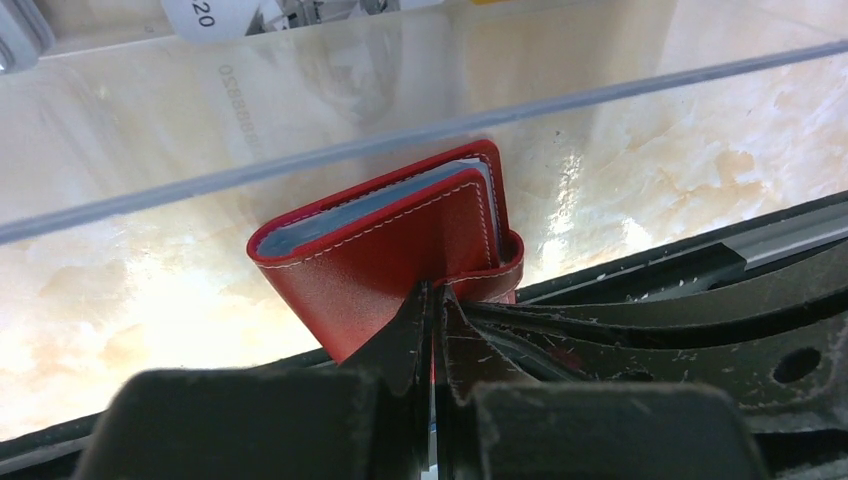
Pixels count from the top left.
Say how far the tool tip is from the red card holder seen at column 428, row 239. The fingertips are 25 mm from the red card holder seen at column 428, row 239.
